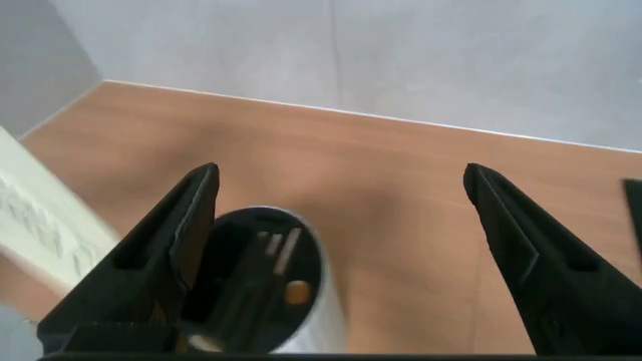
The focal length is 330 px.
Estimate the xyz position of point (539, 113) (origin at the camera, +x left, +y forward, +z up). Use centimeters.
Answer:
(-39.1, 58.1, 11.9)

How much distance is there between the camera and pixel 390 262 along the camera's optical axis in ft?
1.60

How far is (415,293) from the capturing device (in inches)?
17.70

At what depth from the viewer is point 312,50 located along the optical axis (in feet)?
2.15

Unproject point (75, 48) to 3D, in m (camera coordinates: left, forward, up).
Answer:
(0.690, 0.919, 0.373)

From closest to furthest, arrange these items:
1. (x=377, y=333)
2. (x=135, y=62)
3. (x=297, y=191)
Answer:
(x=377, y=333), (x=297, y=191), (x=135, y=62)

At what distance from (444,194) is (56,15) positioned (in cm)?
106.7

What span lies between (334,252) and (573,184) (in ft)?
1.35

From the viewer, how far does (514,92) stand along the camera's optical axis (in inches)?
22.43

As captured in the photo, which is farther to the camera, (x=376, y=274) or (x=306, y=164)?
(x=306, y=164)

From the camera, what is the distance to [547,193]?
21.10 inches

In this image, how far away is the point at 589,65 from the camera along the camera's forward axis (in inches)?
19.62

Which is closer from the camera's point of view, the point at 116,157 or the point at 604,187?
the point at 604,187

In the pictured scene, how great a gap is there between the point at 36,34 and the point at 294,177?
798 millimetres

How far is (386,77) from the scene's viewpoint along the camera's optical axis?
63.9 cm

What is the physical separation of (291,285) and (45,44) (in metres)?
1.01

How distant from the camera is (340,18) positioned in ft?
1.93
